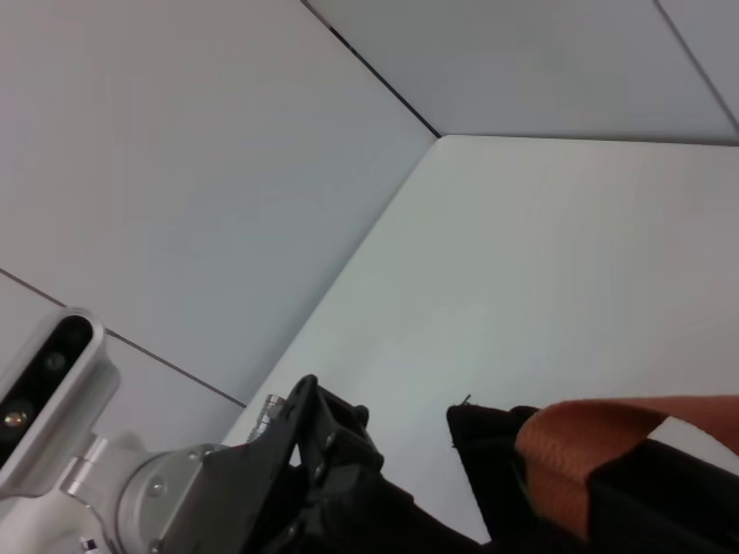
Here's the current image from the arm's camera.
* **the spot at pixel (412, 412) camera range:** 60.6 cm
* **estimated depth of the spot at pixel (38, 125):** 69.0 cm
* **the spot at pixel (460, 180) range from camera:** 77.4 cm
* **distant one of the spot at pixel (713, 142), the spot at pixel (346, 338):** The spot at pixel (346, 338)
